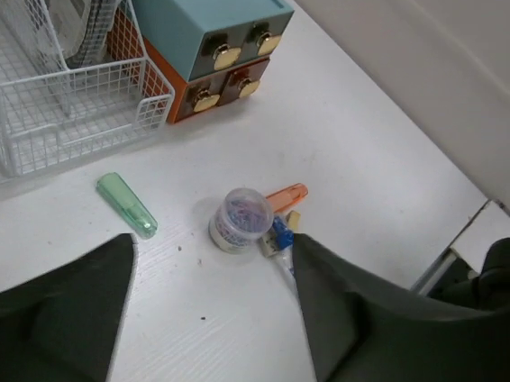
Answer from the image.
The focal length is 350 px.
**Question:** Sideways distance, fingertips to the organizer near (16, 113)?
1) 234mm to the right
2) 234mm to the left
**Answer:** 2

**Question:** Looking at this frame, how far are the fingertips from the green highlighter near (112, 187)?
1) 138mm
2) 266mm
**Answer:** 2

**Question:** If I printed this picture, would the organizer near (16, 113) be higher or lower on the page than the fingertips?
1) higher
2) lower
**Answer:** 1

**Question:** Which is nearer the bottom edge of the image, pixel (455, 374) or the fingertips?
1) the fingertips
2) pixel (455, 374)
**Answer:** 2

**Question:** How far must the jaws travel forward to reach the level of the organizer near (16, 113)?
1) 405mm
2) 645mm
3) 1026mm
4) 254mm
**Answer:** 4

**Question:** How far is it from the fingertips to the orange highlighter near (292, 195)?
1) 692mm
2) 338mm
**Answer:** 2

